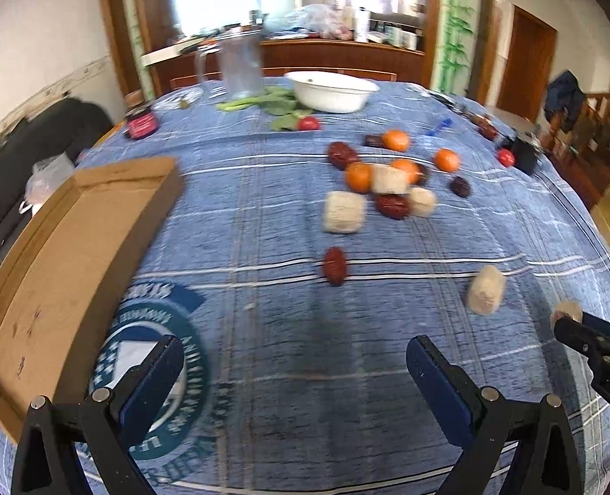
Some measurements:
Point (201, 213) sits 23.9 centimetres from the camera.
Between point (414, 182) and point (492, 294), the one closer to the camera is point (492, 294).
Looking at point (140, 386) and point (148, 326), the one further back is point (148, 326).
Looking at point (183, 457) and point (252, 108), the camera sits closer to point (183, 457).
Point (414, 182) lies at a distance from point (252, 108) of about 31.7 centimetres.
